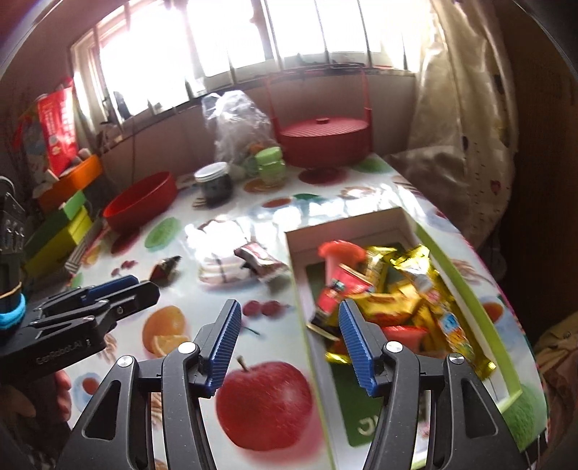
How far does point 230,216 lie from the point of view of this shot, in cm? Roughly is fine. 37cm
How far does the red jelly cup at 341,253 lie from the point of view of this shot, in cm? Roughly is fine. 20cm
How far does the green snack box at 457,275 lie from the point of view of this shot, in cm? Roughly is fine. 16cm
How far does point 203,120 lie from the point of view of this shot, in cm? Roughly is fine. 55cm
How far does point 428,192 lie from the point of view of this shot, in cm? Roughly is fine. 53cm
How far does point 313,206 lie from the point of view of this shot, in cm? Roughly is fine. 34cm
